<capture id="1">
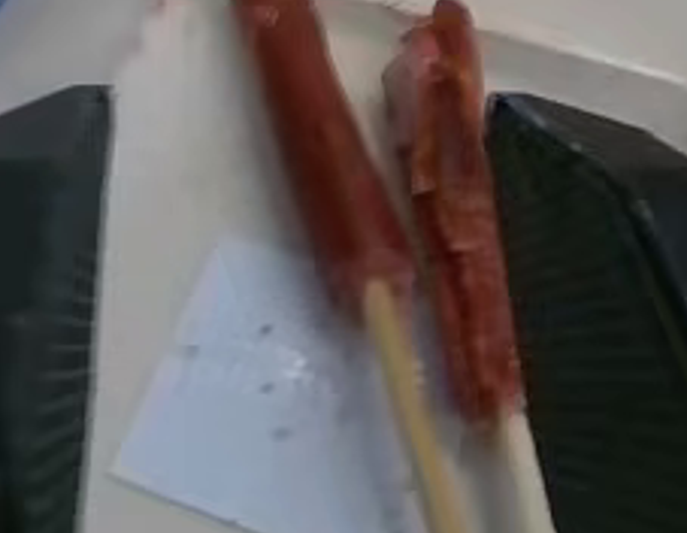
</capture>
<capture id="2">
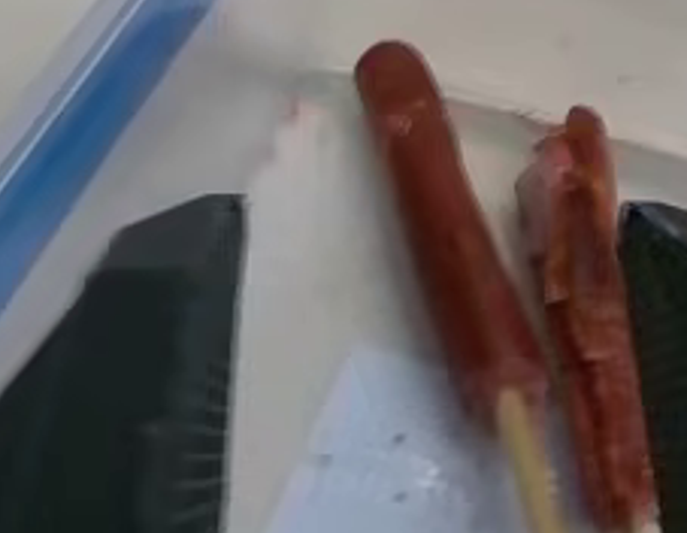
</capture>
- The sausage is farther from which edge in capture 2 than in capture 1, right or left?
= left
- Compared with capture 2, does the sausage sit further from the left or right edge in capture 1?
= right
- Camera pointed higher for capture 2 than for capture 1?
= yes
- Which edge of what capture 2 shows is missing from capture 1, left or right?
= left
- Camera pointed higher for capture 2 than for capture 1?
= yes
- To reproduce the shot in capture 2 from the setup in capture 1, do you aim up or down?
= up
